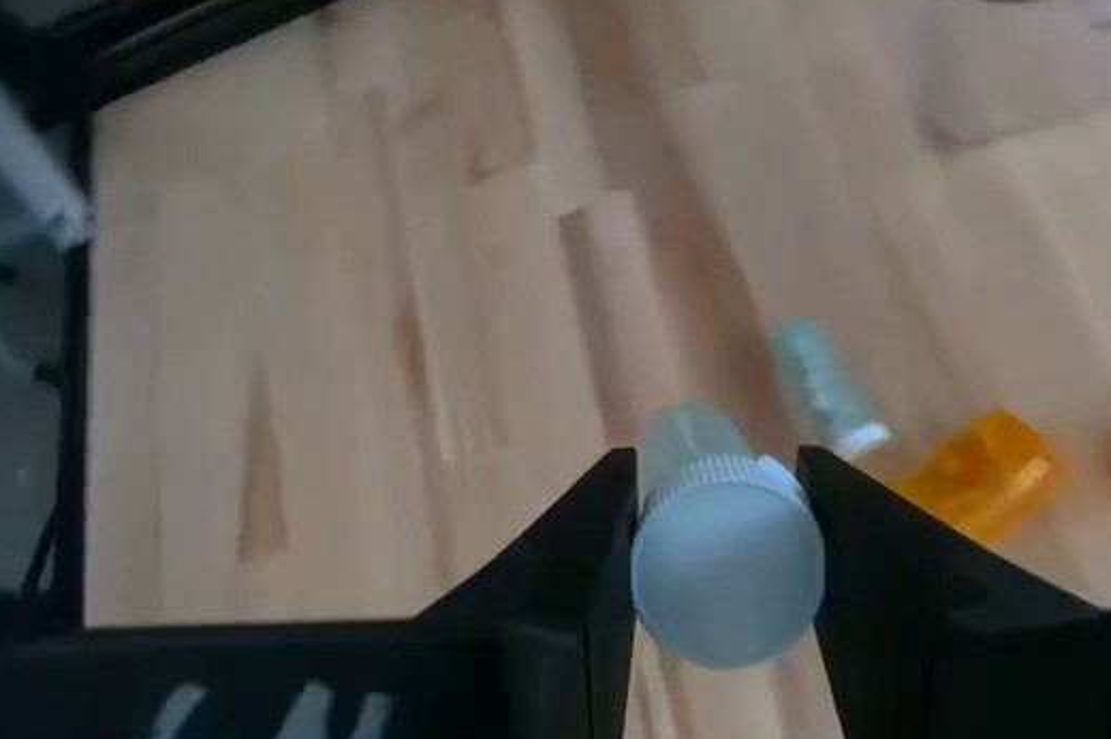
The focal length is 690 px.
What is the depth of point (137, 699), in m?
0.036
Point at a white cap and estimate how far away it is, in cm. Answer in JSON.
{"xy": [727, 552], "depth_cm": 8.5}
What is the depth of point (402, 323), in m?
0.380
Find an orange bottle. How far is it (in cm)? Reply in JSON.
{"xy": [983, 483], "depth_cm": 27.2}
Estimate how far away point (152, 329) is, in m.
0.423
